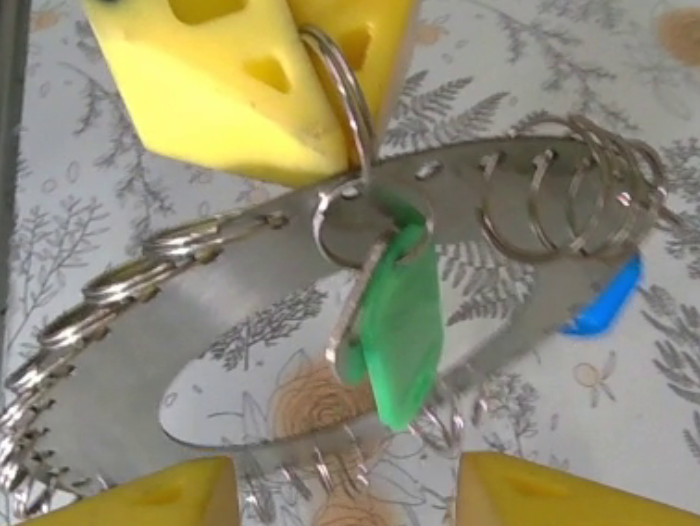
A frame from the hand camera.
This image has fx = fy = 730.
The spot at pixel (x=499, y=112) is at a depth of 31.9 centimetres.
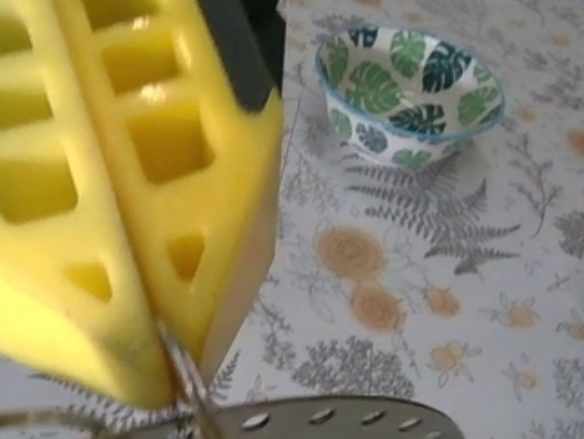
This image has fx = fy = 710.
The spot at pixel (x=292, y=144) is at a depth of 48.7 centimetres.
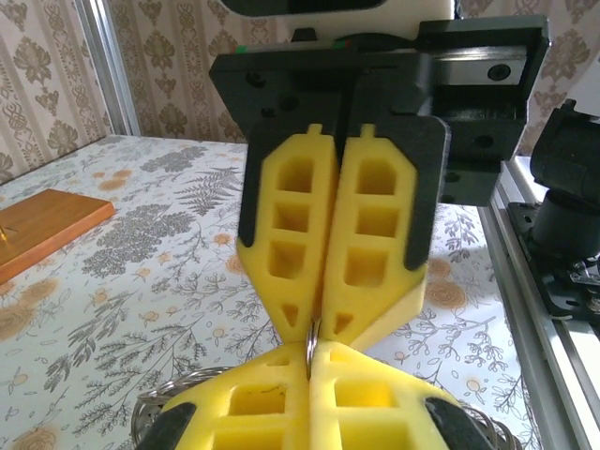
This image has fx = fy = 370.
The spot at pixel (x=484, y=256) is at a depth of 39.1 centimetres.
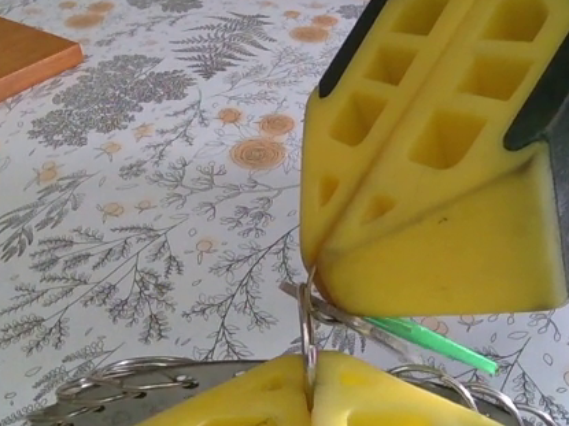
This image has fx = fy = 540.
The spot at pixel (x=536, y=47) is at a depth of 7.7 centimetres.
